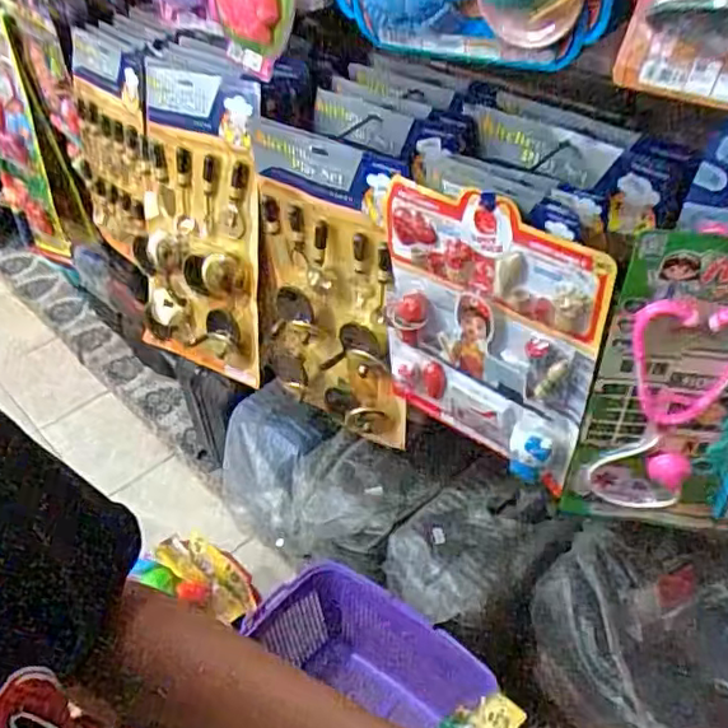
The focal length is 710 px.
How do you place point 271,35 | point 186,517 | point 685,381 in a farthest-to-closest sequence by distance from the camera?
point 186,517, point 271,35, point 685,381

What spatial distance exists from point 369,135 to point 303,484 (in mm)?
705

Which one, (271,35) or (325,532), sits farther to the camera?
(325,532)

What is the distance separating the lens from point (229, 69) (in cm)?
108.5

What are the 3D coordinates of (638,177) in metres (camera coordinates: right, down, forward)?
(0.312, -0.212, 0.809)

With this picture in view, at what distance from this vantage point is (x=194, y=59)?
119.8 cm

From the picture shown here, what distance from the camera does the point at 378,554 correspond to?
134.1cm

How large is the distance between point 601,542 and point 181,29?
113.3 cm

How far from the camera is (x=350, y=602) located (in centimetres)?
126.2

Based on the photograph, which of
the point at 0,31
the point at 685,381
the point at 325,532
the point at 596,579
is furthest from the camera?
the point at 0,31

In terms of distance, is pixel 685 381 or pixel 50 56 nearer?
pixel 685 381

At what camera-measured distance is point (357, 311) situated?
3.559 feet

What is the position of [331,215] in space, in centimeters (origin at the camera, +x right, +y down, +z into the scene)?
(-4.6, -21.1, 101.0)

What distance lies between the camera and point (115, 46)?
131.1cm

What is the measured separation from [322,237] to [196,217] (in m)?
0.262

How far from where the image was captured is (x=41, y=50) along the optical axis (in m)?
1.520

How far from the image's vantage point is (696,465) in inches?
32.31

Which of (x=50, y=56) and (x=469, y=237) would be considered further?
(x=50, y=56)

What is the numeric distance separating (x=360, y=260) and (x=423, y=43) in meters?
0.393

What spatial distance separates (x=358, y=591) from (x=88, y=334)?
1649 millimetres

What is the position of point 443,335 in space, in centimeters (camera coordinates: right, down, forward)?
(10.6, -3.8, 94.5)

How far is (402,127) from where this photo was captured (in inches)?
38.64

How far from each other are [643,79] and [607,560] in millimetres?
947
